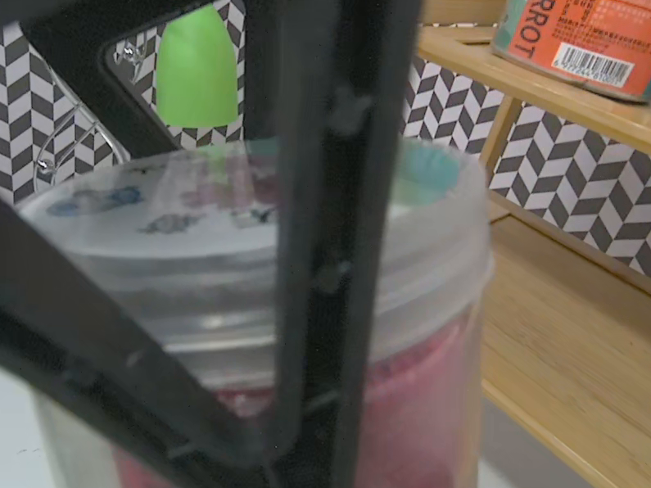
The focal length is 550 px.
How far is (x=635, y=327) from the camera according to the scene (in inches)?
15.67

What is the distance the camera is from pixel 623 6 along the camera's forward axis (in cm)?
25.4

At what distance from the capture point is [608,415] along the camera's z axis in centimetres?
31.6

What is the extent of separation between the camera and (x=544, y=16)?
268 mm

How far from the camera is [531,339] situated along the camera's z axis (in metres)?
0.351

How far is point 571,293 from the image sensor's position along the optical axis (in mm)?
409

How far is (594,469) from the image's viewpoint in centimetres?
27.2

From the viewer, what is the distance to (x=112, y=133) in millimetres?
118
